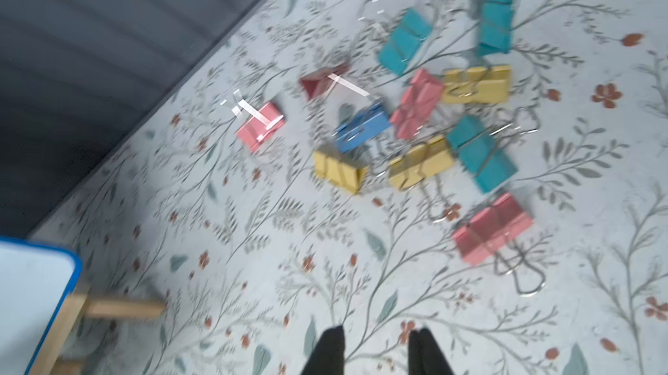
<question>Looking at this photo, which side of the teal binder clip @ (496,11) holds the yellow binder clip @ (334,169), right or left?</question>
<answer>left</answer>
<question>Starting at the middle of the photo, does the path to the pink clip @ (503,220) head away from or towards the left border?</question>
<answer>away from</answer>
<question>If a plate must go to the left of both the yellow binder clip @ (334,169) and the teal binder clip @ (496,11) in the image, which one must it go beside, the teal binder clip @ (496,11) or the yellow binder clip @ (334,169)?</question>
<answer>the yellow binder clip</answer>
